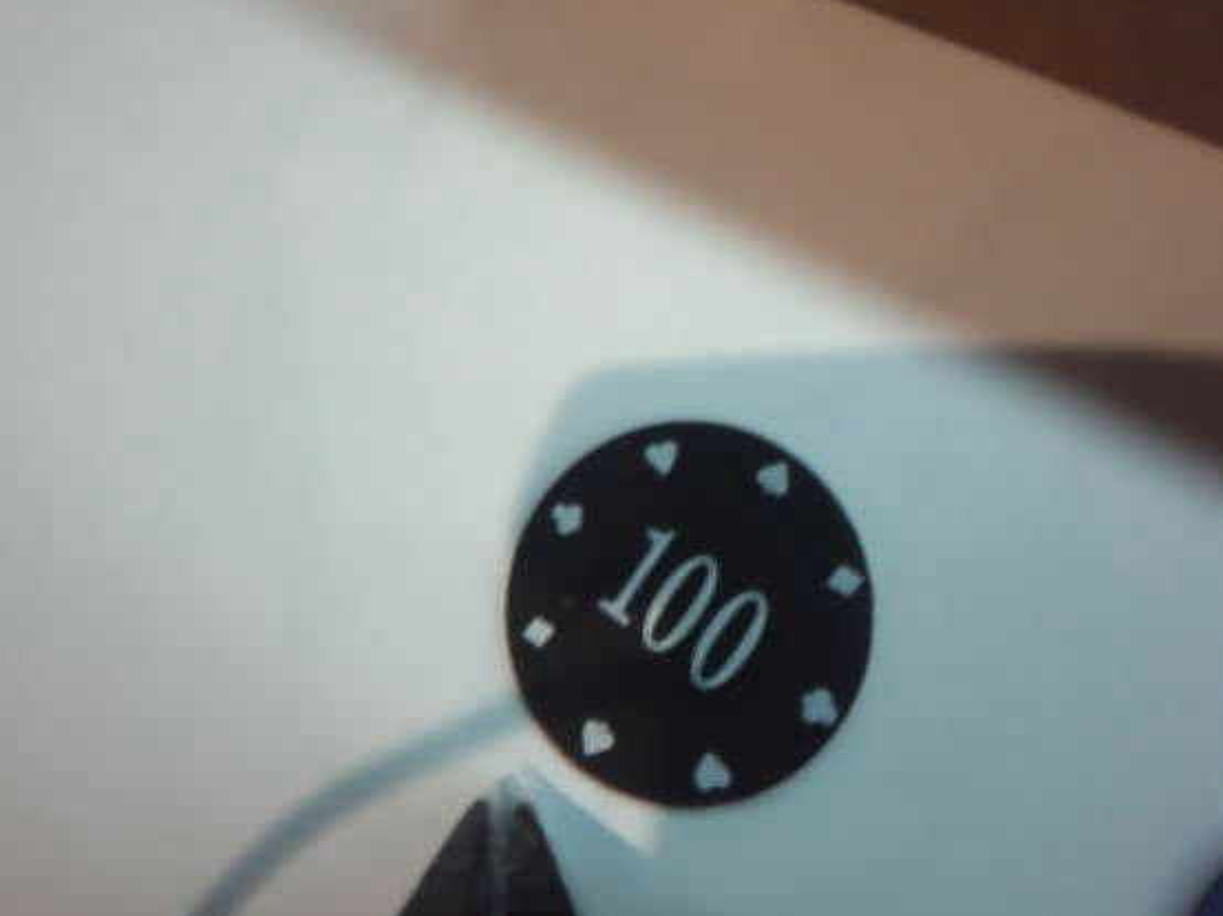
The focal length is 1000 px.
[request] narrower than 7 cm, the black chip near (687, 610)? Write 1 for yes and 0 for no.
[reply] 1
